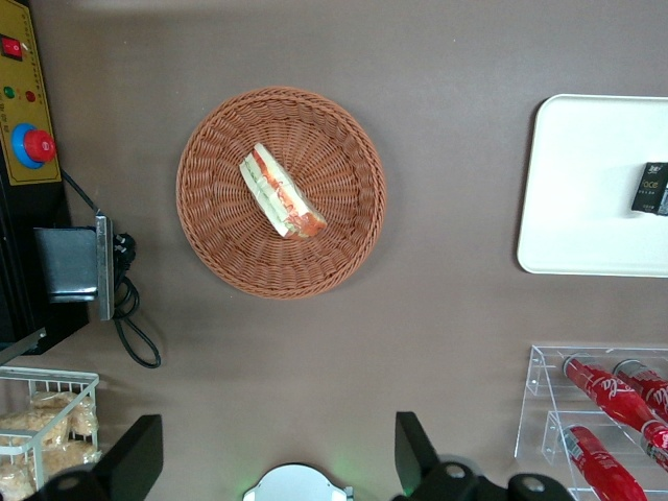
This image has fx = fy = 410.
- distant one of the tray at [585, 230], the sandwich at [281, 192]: The tray
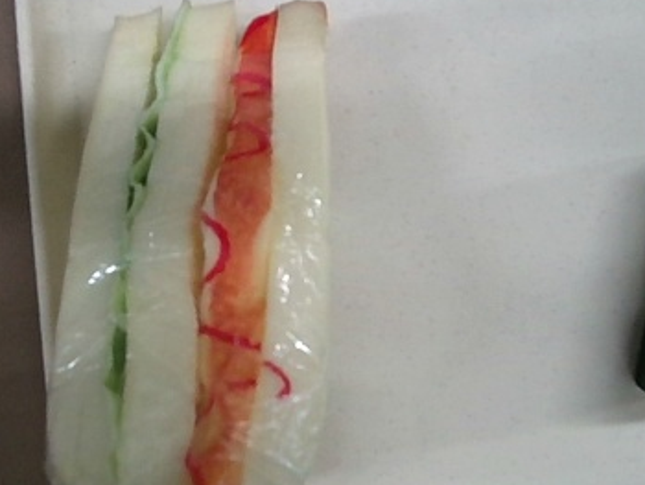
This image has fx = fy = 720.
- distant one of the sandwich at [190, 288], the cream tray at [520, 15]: The cream tray
